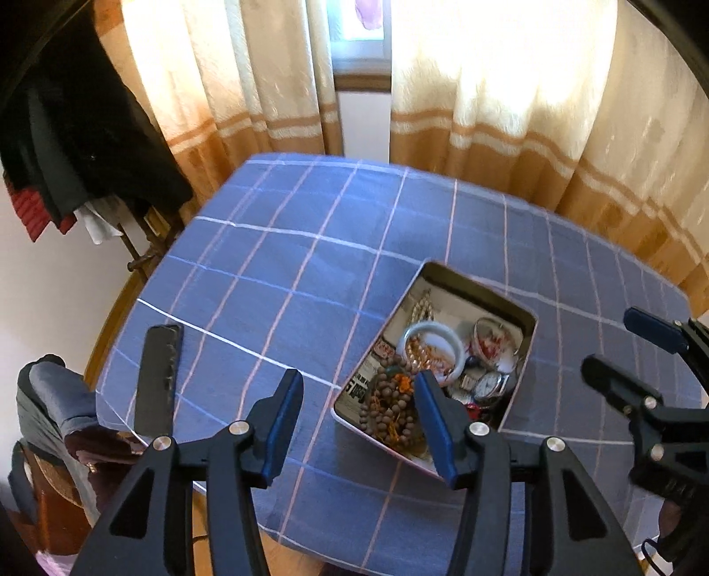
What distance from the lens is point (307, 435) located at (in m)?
0.252

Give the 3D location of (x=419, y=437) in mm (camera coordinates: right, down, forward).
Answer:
(59, 127, 235)

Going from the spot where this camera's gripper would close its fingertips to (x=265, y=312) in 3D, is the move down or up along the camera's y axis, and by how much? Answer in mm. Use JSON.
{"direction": "up", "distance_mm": 26}

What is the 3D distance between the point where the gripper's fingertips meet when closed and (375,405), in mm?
121

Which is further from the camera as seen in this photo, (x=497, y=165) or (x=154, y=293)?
(x=497, y=165)

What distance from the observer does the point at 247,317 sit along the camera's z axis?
321 millimetres

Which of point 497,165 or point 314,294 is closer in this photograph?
point 314,294

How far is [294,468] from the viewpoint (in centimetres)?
23.4

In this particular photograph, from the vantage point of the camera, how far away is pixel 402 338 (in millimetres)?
268

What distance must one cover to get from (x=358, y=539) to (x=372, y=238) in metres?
0.369

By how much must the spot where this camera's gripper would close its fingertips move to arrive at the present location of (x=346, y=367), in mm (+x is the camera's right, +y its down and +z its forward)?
(-11, 32, 156)

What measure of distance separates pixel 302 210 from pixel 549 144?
2.405 ft

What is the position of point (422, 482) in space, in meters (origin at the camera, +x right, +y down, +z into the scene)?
(0.064, 0.175, 0.224)

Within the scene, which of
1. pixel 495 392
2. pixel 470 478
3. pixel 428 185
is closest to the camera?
pixel 470 478

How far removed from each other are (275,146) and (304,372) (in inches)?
28.84

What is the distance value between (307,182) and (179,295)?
28.6 centimetres

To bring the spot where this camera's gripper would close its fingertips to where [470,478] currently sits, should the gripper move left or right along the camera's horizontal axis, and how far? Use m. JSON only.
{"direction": "right", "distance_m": 0.033}

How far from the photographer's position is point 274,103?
1.876ft

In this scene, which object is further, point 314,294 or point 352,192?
point 352,192

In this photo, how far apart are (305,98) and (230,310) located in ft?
1.977

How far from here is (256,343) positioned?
0.998 ft

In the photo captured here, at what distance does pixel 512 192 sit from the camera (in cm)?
72.0

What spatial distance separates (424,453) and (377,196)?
367 millimetres

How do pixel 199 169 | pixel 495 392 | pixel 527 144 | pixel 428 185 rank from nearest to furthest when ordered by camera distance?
pixel 495 392 < pixel 428 185 < pixel 527 144 < pixel 199 169

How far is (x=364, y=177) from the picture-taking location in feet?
1.436

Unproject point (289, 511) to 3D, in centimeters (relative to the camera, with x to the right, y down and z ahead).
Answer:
(-6.9, 20.9, 21.1)

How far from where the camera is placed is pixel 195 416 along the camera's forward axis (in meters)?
0.261
